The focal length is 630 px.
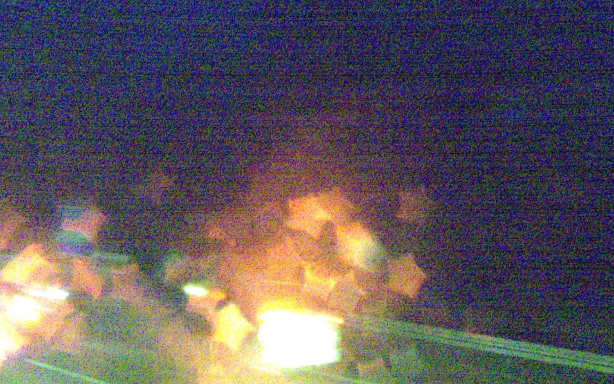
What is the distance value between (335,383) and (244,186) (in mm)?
26295

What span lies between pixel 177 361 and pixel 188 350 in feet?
1.01

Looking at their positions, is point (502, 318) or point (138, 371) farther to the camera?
point (502, 318)

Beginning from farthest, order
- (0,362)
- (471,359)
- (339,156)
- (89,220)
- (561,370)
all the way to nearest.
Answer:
(339,156)
(89,220)
(561,370)
(471,359)
(0,362)

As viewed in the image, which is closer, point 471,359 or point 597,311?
point 471,359

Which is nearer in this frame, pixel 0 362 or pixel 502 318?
pixel 0 362

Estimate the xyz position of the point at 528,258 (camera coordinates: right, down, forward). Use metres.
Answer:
(7.16, 2.05, 20.34)

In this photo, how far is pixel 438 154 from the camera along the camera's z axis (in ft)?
114

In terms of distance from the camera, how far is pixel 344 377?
23.8 ft

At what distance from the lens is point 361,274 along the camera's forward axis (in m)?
21.9

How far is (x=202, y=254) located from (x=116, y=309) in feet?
52.2

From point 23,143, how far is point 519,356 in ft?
103

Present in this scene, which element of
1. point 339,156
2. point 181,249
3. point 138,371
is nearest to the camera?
point 138,371

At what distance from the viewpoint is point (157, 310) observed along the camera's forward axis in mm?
8535

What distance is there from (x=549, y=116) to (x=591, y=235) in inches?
758

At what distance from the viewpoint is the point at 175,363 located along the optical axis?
862 centimetres

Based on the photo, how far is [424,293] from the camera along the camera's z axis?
66.0 feet

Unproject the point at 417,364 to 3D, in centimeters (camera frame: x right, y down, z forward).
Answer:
(228, 341, 1275)

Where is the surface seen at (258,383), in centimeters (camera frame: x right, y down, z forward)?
(-59, 223, 750)

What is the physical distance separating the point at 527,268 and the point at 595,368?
30.2 feet

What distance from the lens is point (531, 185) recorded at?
18604mm

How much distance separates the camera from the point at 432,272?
78.9ft

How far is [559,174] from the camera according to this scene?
17623 mm
